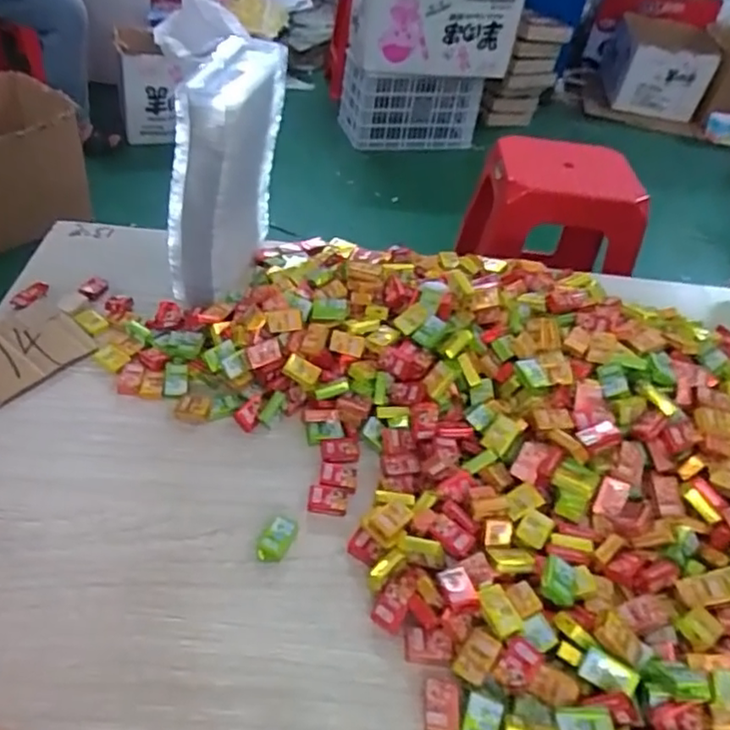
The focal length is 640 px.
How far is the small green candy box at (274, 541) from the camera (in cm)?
40.5
